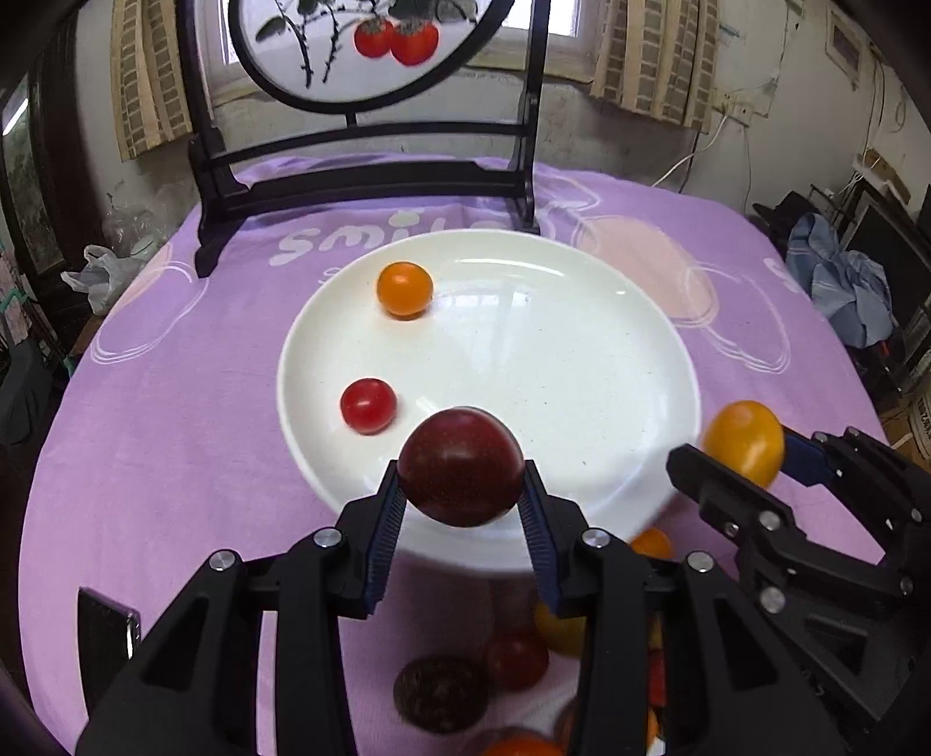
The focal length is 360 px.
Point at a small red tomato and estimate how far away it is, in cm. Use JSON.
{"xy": [368, 405], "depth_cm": 17.9}
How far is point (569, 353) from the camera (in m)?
0.236
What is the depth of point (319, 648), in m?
0.044
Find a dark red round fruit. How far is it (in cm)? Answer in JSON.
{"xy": [460, 465], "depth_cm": 9.8}
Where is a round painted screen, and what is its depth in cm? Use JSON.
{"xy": [372, 174], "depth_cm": 31.3}
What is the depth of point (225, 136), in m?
0.673
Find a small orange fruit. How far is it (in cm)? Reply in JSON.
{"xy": [404, 288], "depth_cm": 22.9}
